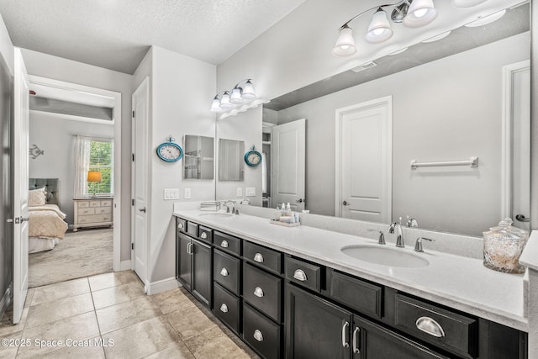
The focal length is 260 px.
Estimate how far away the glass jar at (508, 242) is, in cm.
104.0
